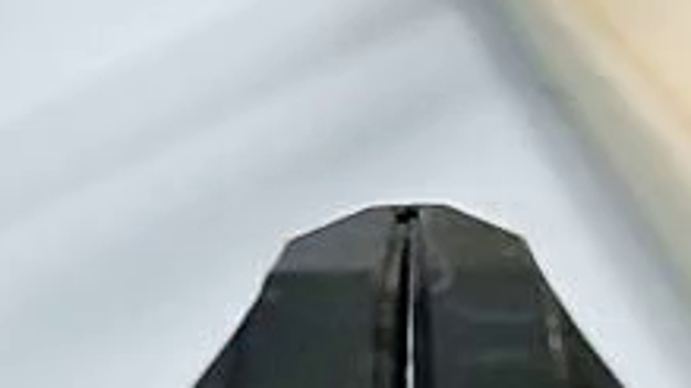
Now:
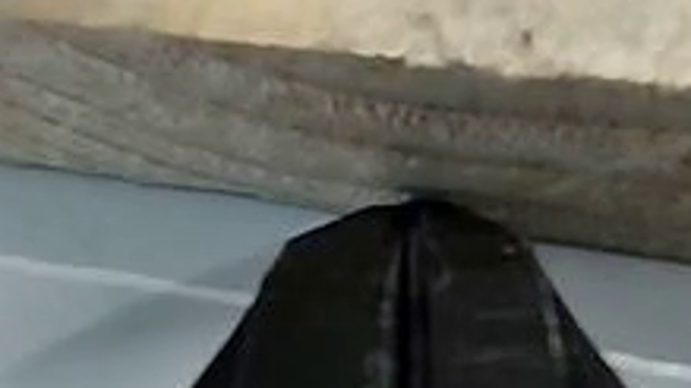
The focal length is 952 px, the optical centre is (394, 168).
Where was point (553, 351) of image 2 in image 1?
on the gripper
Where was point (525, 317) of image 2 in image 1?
on the gripper
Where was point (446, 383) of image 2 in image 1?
on the gripper
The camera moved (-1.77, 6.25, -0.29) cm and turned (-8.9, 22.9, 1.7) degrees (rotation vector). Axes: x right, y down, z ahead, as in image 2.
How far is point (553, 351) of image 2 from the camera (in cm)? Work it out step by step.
In image 1: it moves with the camera, so can't triangulate
Estimated depth ≈ 6.7 cm
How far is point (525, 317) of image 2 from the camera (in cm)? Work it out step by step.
In image 1: it moves with the camera, so can't triangulate
Estimated depth ≈ 7.0 cm
